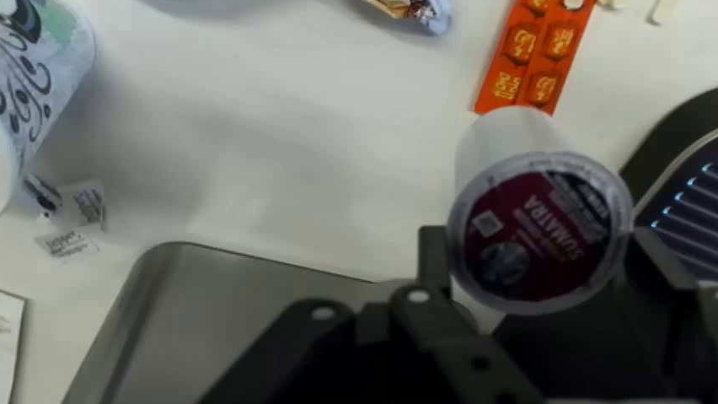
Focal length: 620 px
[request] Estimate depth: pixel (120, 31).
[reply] 33.3 centimeters
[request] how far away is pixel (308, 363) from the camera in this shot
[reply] 10.3 centimeters
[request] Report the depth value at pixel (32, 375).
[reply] 49.5 centimeters
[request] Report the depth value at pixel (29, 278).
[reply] 43.5 centimeters
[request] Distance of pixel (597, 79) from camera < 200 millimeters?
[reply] nope
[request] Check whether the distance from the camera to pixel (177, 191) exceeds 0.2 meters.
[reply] yep
